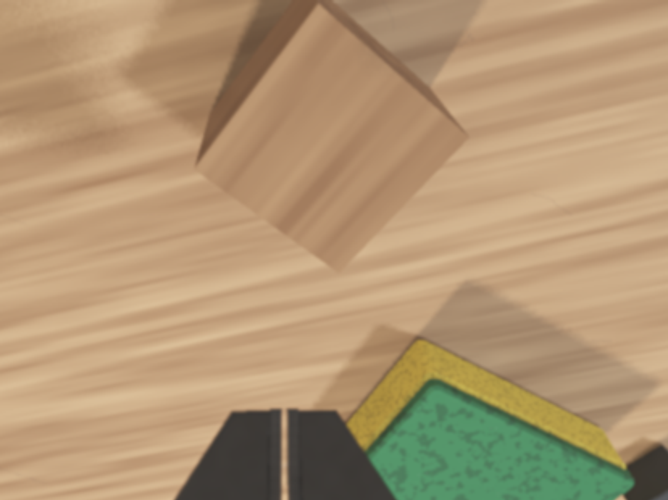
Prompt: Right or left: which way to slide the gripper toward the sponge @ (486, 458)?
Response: Easy: right.

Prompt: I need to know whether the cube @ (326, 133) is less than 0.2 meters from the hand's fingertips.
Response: yes

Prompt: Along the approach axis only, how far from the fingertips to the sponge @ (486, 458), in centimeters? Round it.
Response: Still 8 centimeters.

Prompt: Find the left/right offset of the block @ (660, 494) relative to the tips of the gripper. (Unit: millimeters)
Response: It's 143 millimeters to the right.

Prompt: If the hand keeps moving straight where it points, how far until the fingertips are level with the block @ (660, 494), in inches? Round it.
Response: About 4 inches along the axis.

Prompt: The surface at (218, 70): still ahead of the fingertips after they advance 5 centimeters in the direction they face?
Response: yes

